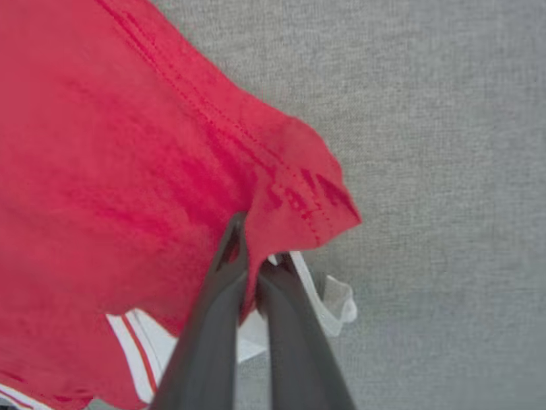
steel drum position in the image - Steel drum not found
garment pixel - <17, 186>
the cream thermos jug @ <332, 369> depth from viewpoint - Cream thermos jug not found
